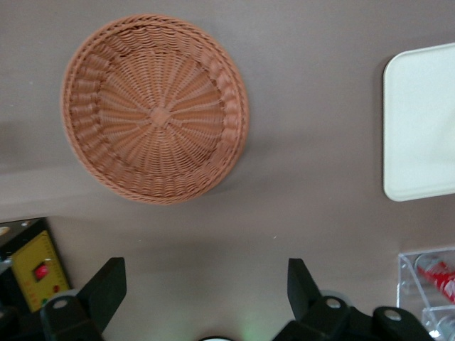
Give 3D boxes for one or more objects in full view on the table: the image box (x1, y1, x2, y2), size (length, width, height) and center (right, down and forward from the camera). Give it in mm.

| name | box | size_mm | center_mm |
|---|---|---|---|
| round wicker basket | [61, 15, 249, 204] | [283, 283, 57] | [-114, -92, 461] |

